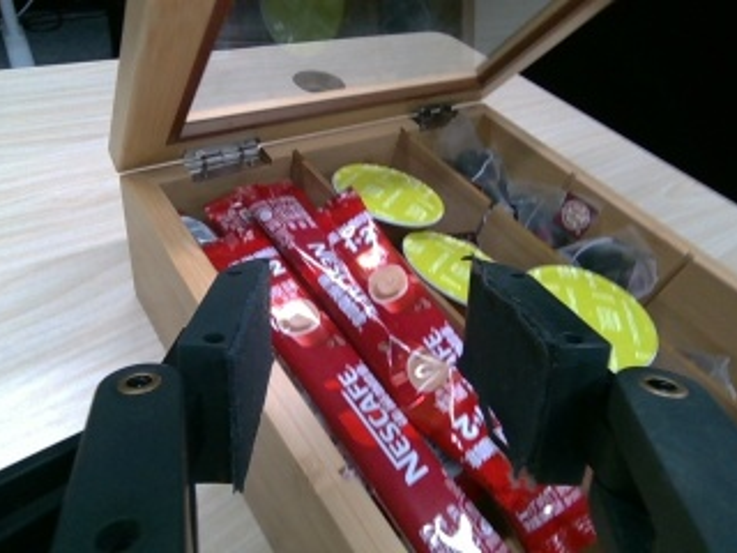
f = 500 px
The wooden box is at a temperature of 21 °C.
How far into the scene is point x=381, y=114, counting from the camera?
About 0.270m.
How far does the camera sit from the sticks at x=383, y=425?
About 0.153m.
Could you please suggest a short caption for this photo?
Gripper reaching over a wooden drinks box
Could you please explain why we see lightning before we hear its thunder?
Light travels through air much faster than sound does.
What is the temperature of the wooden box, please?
21 °C
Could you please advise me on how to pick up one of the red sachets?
Grip it gently, without puncturing it.
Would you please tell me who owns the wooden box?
Sorry, I can't tell from the photo who owns the box.
